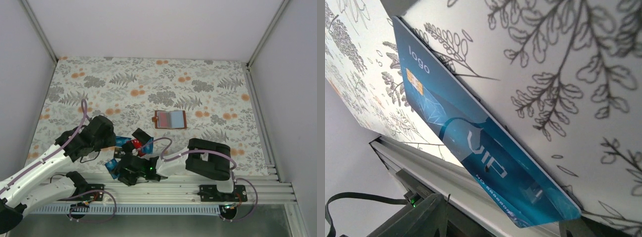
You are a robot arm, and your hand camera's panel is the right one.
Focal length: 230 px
Input: the depth at the lone blue card at pixel 482,150?
Output: approximately 8.4cm
Input: From the gripper's perspective, how far above or below its aim is the lone blue card at pixel 482,150?
Output: up by 2.7cm
Input: For alignment with the lone blue card at pixel 482,150, what lateral step should the arm take?
Output: left by 0.9cm
